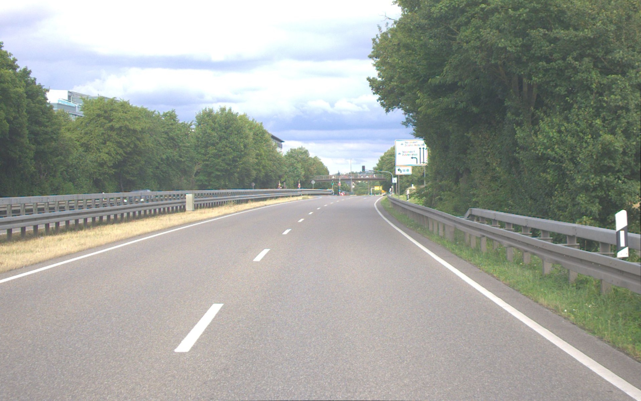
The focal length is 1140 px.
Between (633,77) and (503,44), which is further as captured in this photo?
(503,44)

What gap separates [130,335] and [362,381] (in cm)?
332

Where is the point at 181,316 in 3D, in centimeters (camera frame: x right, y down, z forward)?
(-153, 134, 1279)

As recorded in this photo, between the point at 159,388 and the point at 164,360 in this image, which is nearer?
the point at 159,388

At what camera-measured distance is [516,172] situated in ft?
113

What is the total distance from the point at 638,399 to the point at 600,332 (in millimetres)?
3780

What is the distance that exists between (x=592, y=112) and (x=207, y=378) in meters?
18.3

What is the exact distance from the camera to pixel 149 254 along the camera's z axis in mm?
23796

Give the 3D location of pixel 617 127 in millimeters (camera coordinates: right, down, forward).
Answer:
(6457, -1485, 24732)

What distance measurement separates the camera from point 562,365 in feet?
31.7

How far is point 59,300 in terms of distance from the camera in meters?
14.5

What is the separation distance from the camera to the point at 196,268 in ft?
64.9

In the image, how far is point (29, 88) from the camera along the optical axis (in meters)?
63.3

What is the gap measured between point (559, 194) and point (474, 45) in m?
4.17

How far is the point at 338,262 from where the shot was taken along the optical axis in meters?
21.5

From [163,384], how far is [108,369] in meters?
0.90

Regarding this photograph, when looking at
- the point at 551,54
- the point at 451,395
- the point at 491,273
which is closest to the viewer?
the point at 451,395

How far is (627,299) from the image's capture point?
14.4m

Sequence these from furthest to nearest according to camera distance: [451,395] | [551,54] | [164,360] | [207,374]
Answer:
[551,54]
[164,360]
[207,374]
[451,395]

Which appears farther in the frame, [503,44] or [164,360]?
[503,44]

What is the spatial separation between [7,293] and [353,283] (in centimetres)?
502

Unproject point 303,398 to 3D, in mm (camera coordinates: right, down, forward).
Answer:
(-102, 1404, 8000)

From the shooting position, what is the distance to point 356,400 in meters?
8.00
